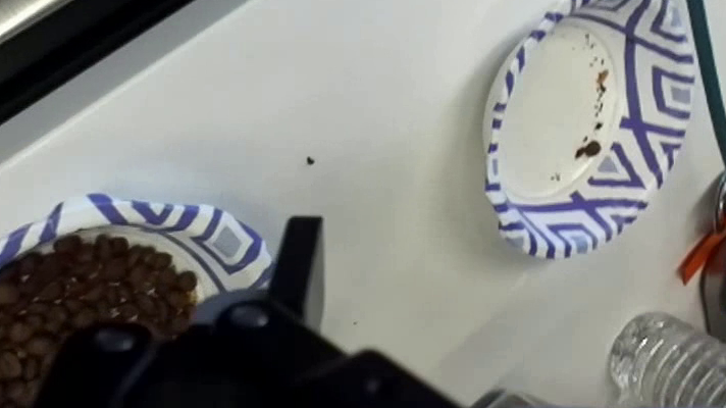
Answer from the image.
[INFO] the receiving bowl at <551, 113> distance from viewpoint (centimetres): 40
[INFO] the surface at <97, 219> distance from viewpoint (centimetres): 26
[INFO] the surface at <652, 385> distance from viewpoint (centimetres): 50
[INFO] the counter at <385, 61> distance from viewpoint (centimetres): 34
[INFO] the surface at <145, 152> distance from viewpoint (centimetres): 30
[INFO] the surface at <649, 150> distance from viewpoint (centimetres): 41
